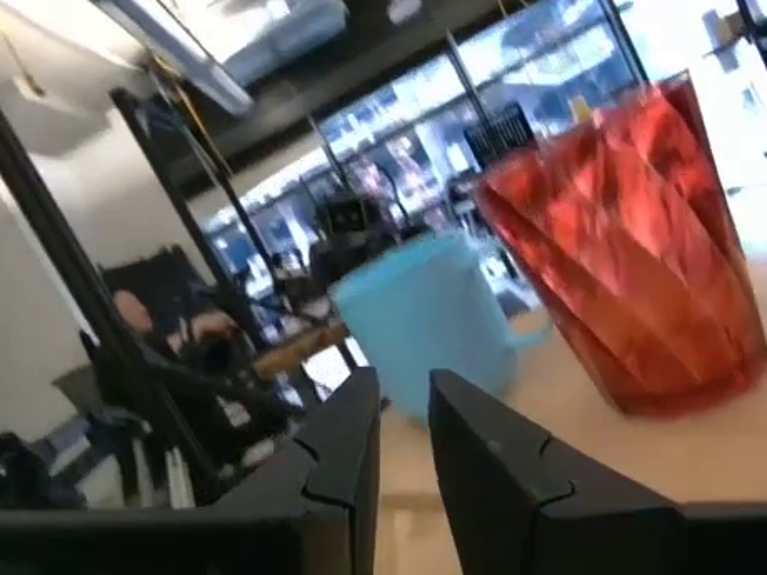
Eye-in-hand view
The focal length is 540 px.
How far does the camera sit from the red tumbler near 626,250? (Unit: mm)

187 mm

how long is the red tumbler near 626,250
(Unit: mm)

113 mm

